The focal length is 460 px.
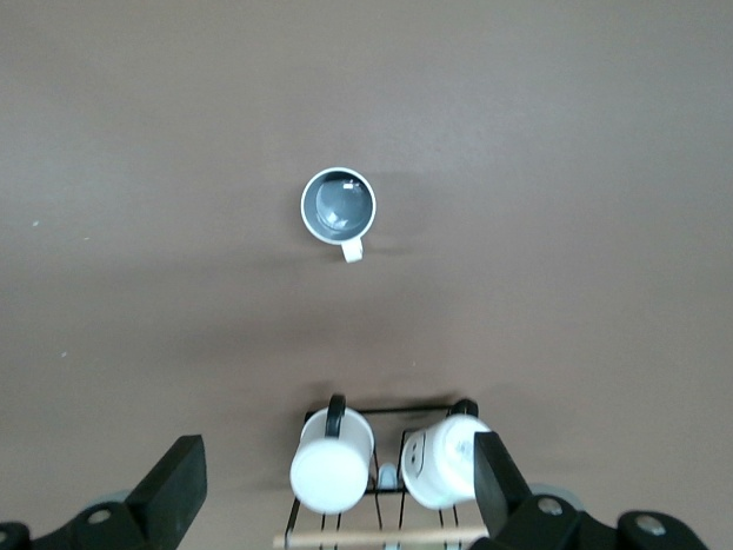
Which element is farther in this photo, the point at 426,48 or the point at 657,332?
the point at 657,332

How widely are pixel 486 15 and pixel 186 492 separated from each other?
0.594 m

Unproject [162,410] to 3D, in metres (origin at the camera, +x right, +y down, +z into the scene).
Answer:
(-0.296, 0.197, 0.662)

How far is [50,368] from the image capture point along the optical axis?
654 millimetres

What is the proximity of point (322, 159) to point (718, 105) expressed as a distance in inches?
19.59

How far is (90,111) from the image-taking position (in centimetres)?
58.5

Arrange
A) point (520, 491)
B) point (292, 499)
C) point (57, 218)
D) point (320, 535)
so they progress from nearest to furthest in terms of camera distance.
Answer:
1. point (520, 491)
2. point (320, 535)
3. point (57, 218)
4. point (292, 499)

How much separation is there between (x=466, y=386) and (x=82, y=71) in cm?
65.4

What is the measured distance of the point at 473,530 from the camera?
52.2 centimetres

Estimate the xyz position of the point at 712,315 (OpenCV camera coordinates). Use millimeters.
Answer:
(469, 54, 607)

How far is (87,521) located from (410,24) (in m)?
0.589

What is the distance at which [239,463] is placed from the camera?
67.5cm

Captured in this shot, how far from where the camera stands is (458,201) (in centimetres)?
59.2

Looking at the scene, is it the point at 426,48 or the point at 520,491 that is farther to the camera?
the point at 426,48

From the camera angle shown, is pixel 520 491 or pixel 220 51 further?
pixel 220 51

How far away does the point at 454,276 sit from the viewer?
2.000 feet

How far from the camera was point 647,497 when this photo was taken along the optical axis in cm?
66.3

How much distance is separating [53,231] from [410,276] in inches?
19.17

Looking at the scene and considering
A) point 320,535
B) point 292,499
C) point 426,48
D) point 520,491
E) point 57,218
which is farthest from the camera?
point 292,499

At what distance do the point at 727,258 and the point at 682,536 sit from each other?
25.69 inches

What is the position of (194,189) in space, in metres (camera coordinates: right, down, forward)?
(-0.226, -0.113, 0.600)

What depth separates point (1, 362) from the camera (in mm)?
655

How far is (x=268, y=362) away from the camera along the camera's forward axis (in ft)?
2.109
